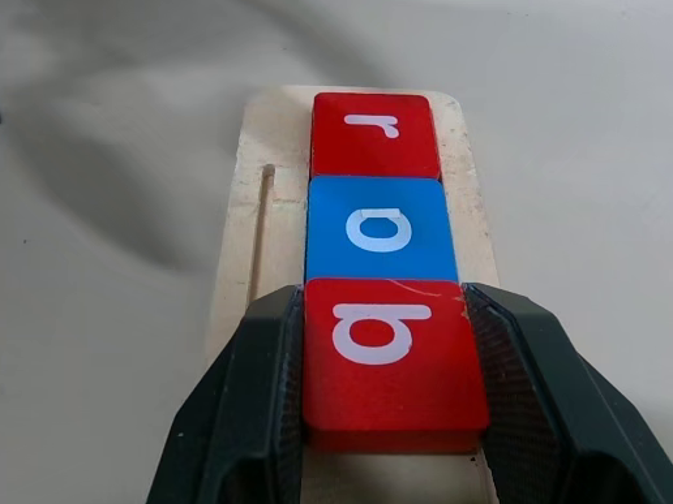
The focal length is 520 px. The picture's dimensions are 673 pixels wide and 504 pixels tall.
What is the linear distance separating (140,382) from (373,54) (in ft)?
0.40

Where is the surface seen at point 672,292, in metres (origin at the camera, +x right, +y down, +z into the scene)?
(0.077, 0.009, 0.118)

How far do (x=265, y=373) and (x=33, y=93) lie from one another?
0.13 metres

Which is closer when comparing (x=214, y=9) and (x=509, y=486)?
(x=509, y=486)

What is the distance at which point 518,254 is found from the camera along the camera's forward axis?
0.401ft

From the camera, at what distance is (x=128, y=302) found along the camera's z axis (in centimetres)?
11.2

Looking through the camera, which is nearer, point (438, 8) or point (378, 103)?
point (378, 103)

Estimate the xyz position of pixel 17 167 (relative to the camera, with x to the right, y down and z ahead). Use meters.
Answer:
(-0.083, -0.022, 0.132)

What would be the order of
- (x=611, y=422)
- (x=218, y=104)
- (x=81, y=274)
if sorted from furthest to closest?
1. (x=218, y=104)
2. (x=81, y=274)
3. (x=611, y=422)

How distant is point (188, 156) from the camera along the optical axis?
13.7 cm

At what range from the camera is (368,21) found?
0.17 m

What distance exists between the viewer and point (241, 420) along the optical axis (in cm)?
6.2

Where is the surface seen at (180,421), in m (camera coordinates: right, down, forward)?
(-0.019, 0.021, 0.064)

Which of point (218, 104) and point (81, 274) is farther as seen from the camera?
point (218, 104)

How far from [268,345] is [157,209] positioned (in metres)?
0.07

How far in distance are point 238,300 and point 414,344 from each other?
4.1 cm

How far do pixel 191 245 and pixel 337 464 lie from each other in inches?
2.38

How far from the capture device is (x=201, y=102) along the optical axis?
0.488 ft

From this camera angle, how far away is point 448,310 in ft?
0.31

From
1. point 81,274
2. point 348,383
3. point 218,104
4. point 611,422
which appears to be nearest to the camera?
point 611,422

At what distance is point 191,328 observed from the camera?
0.359ft

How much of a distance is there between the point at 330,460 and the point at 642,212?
10.0 centimetres

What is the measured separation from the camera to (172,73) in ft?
0.51
